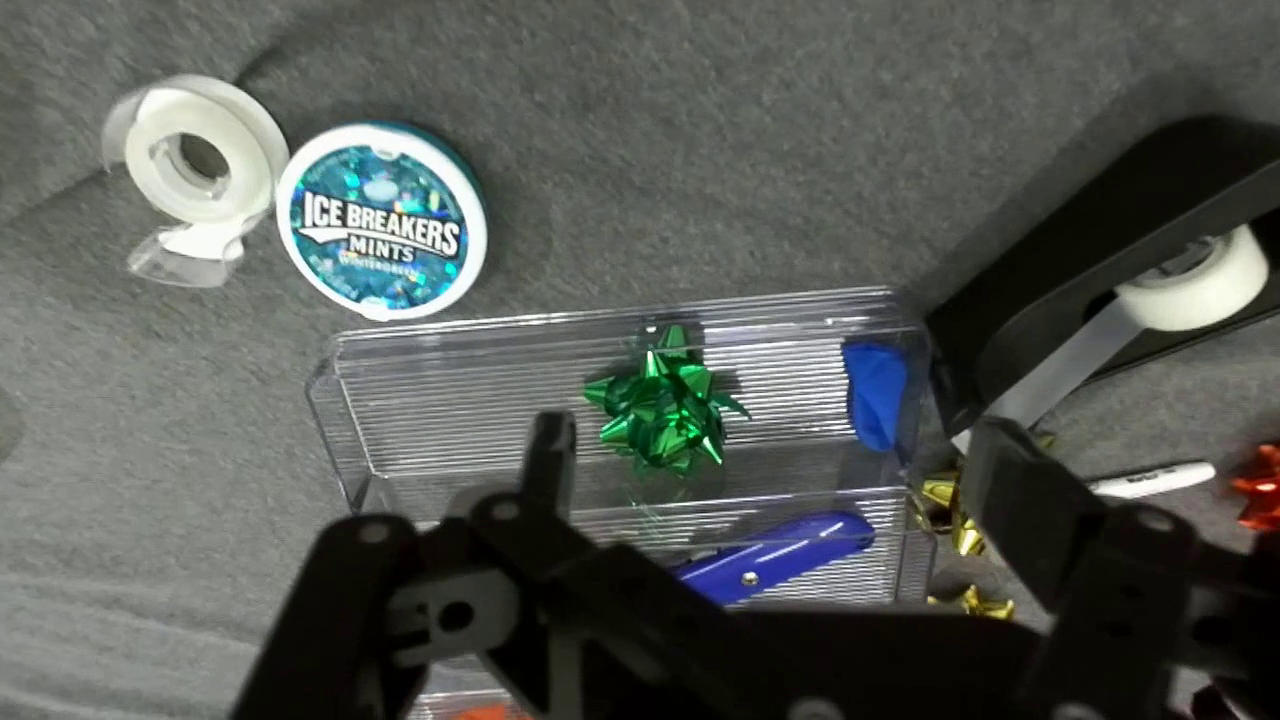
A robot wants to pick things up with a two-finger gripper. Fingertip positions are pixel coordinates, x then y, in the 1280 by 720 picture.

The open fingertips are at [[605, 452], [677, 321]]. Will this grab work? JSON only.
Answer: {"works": true}

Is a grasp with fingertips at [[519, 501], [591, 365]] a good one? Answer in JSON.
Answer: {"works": false, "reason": "slips"}

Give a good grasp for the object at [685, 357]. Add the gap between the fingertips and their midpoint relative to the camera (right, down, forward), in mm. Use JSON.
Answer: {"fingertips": [[562, 403], [736, 389]], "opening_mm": 78, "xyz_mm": [4, 15, 329]}

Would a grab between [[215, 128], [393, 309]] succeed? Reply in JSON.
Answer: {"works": false, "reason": "slips"}

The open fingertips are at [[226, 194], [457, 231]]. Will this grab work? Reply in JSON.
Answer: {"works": false, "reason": "finger_hits_object"}

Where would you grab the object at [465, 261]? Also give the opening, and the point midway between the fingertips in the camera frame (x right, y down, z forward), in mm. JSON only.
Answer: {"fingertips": [[271, 200], [507, 241]], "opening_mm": 89, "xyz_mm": [-97, -55, 285]}

